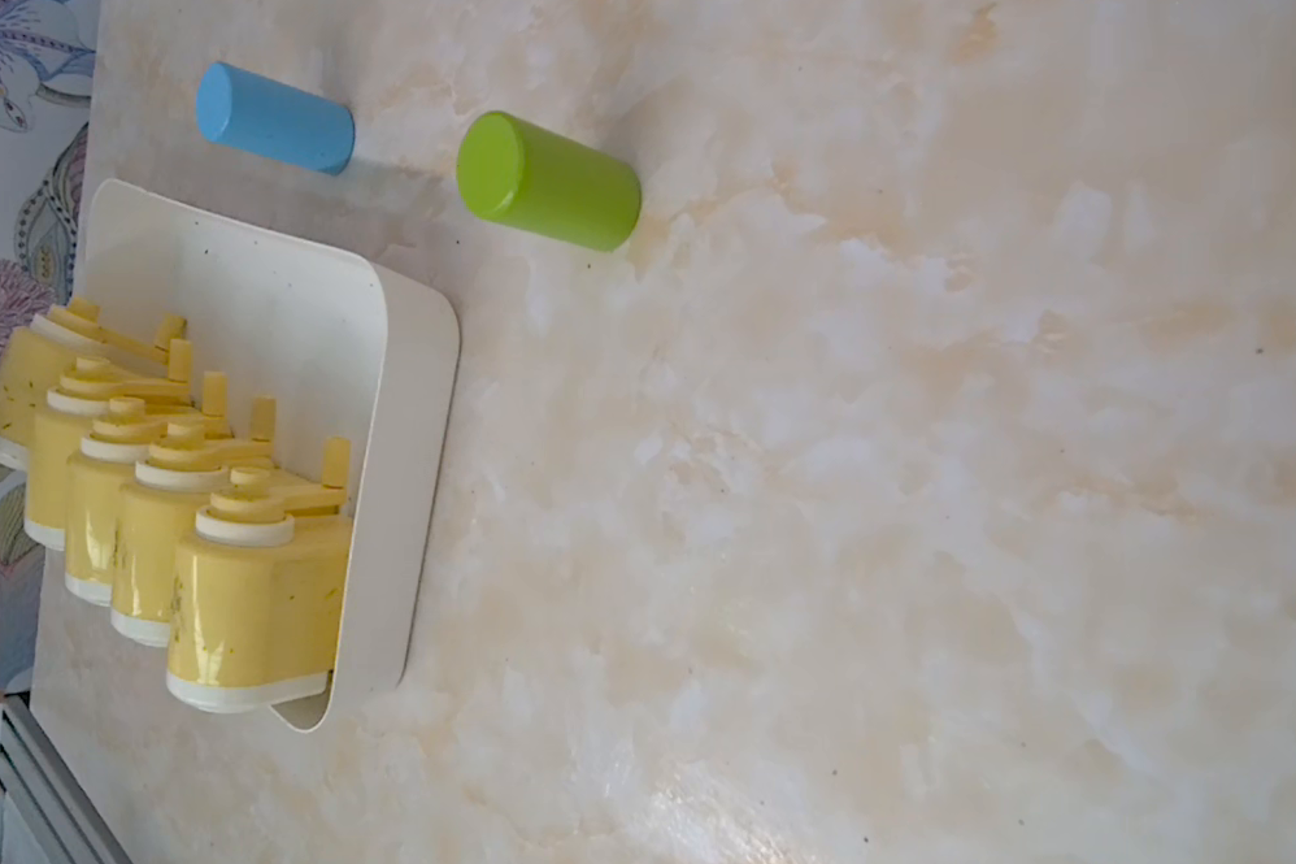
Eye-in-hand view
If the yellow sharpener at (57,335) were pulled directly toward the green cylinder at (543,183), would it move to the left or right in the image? Right.
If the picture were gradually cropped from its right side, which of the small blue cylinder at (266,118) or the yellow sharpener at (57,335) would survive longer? The yellow sharpener.
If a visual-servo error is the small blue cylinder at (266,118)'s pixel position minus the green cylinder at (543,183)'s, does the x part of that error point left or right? Left.
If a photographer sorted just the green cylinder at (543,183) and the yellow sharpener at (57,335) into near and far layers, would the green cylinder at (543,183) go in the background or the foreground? The foreground.
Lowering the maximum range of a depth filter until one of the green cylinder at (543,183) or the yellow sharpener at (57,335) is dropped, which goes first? The yellow sharpener.
